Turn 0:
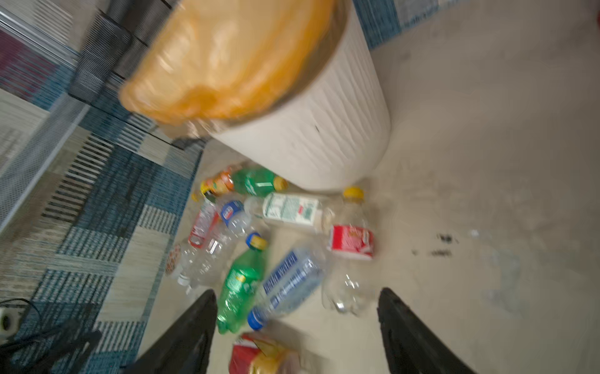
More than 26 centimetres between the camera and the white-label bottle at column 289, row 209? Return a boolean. true
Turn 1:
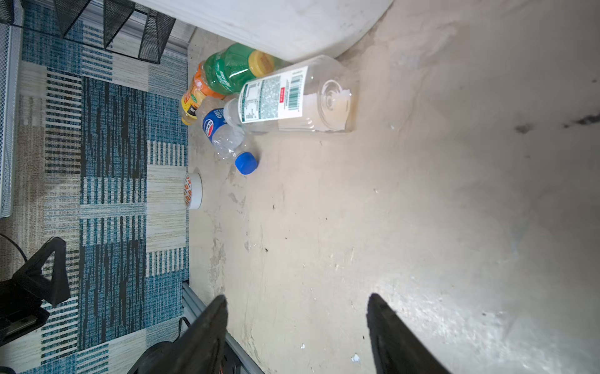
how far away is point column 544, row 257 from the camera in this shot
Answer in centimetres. 11.4
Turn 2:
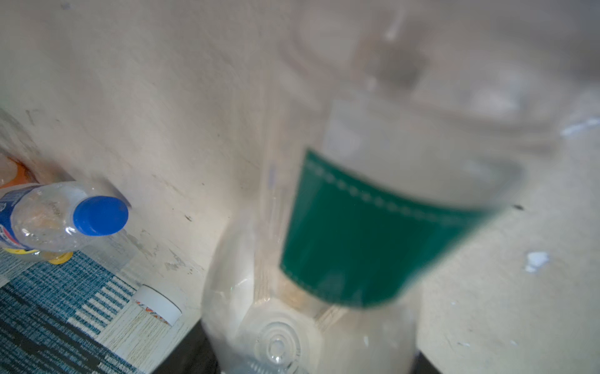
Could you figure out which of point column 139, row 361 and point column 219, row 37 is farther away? point column 139, row 361
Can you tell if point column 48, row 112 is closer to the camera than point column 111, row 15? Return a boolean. false
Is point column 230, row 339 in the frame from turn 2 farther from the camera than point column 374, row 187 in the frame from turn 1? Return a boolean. false
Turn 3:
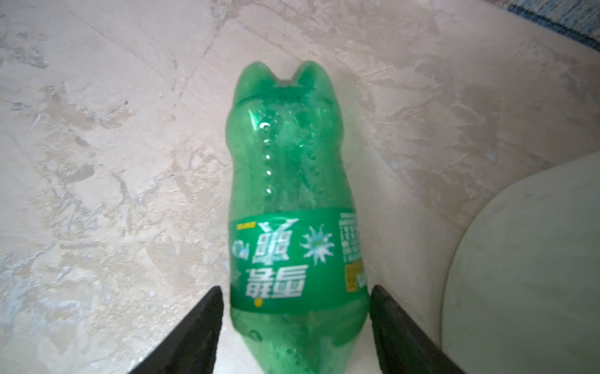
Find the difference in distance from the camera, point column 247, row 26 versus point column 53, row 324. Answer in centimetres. 5.0
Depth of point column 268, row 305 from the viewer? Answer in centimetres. 7.3
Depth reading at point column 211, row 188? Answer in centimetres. 14.0
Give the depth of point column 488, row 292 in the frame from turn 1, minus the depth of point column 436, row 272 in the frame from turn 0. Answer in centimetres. -12.0
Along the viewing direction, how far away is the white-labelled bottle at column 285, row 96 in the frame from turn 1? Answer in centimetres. 18.5
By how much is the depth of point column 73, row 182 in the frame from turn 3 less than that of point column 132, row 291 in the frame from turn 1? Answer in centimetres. 47.1
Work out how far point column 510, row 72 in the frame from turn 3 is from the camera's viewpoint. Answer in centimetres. 16.4
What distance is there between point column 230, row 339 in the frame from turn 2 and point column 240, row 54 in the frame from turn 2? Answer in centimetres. 9.7
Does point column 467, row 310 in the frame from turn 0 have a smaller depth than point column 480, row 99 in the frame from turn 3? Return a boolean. false
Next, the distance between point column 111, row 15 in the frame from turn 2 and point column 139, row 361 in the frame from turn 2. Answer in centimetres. 64.4
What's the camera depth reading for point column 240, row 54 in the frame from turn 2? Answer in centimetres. 7.1
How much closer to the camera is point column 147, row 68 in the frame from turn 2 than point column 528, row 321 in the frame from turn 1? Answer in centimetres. 2.9
